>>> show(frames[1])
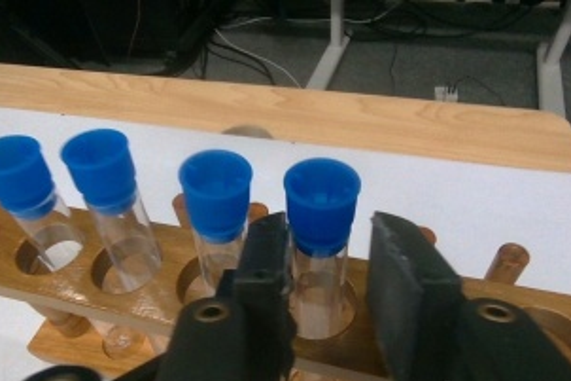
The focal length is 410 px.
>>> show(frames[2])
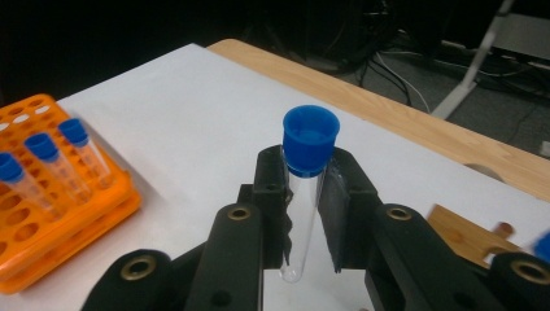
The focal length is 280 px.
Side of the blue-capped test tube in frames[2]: left.
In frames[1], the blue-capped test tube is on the left.
